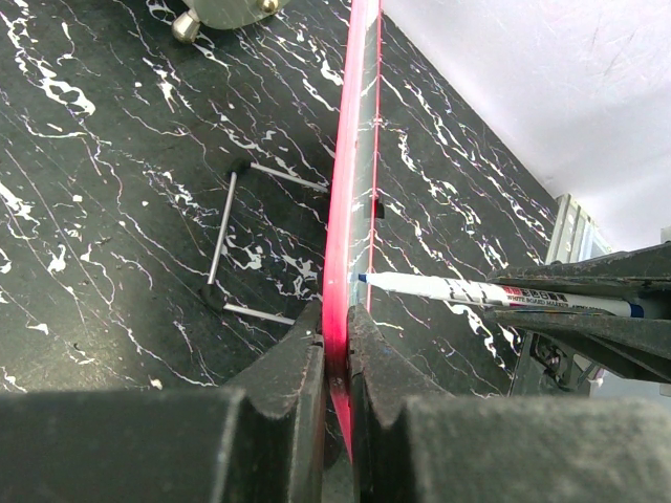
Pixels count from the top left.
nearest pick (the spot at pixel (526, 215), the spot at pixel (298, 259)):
spot at pixel (298, 259)
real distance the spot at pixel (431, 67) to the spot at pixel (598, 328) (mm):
668
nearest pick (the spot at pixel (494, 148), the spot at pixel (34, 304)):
spot at pixel (34, 304)
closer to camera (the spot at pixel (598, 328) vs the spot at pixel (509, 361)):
spot at pixel (598, 328)
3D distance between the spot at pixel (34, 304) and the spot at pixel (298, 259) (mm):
213
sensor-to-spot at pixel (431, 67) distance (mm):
748
